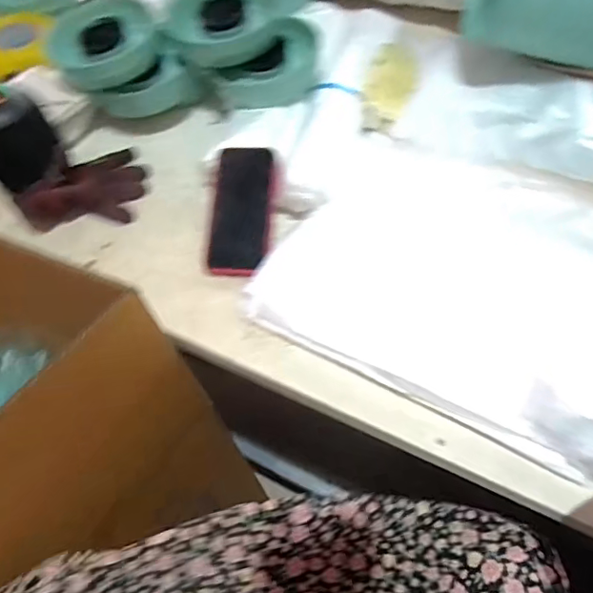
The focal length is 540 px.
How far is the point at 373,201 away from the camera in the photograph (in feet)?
2.17

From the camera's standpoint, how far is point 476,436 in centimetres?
51.6

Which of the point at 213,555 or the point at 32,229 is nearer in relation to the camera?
the point at 213,555

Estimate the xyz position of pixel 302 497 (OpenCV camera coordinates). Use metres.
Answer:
(0.006, 0.189, 0.505)

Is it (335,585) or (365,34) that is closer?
(335,585)

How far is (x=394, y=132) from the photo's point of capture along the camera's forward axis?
0.71m

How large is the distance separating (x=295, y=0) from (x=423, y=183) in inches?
17.51

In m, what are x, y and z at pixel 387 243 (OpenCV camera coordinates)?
(0.109, -0.063, 0.639)

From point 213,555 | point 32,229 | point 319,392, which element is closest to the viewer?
point 213,555

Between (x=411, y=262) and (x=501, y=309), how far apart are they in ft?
0.37

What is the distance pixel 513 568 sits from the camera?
458 millimetres

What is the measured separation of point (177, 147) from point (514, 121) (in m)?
0.46

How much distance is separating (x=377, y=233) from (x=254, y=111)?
259 mm

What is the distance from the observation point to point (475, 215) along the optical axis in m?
0.63

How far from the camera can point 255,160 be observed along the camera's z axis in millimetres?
681

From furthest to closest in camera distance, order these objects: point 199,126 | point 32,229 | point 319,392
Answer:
point 199,126, point 32,229, point 319,392

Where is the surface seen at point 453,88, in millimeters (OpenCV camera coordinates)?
(210, -279, 717)

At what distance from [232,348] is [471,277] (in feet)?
0.92

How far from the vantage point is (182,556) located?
18.83 inches

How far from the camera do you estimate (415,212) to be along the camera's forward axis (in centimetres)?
64.9

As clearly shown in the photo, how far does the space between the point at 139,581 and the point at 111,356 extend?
0.20 m

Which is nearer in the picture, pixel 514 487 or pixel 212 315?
pixel 514 487

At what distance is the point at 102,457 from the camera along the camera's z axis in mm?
566
